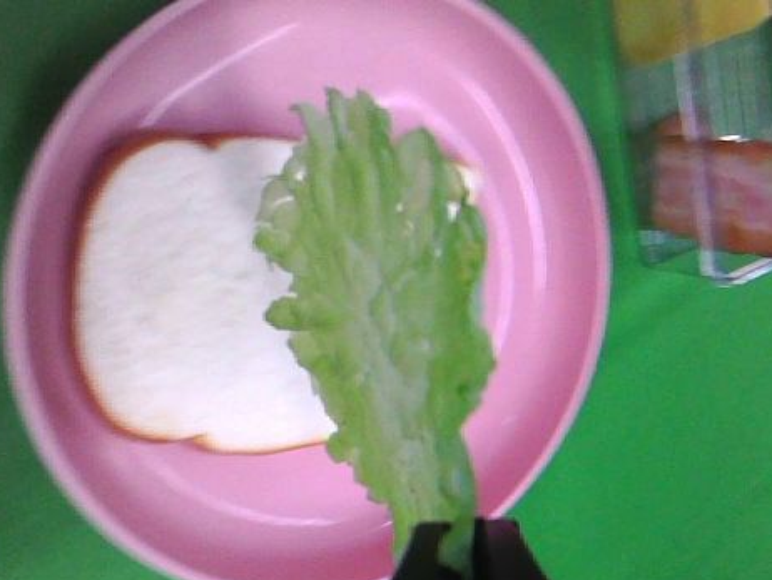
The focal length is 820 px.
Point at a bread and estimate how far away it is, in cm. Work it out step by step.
Position in the image: (177, 316)
Edges: (170, 138), (212, 450)
Size in the image = √((212 − 170)² + (450 − 138)²) = 315 px
True size ≈ 9.6 cm
Distance from the camera = focal length × true size / size in the image = 820 × 9.6 / 315 = 25.0 cm
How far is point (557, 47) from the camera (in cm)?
33.9
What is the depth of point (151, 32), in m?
0.233
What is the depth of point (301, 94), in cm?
27.9
